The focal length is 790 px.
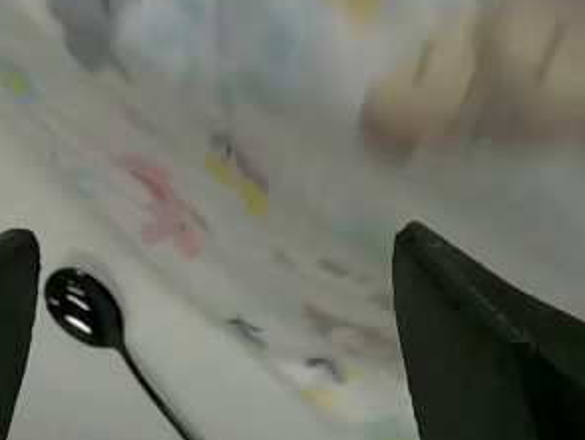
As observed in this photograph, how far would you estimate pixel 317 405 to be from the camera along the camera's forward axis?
0.414 m

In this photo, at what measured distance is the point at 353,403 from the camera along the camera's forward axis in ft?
1.337

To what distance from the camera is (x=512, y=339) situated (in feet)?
0.305

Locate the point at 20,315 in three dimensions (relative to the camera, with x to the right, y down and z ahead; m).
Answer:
(-0.047, 0.016, 0.134)

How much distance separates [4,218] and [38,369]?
0.317 ft

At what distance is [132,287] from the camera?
45.6cm

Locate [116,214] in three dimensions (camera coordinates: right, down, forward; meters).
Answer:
(-0.105, -0.004, 0.464)

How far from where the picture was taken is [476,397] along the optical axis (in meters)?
0.102

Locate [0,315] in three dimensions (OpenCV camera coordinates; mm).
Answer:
(-47, 15, 126)

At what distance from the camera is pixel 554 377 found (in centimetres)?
8.2

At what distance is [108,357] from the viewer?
458 mm

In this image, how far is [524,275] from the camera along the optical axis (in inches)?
14.70

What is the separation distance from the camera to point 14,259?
0.133m
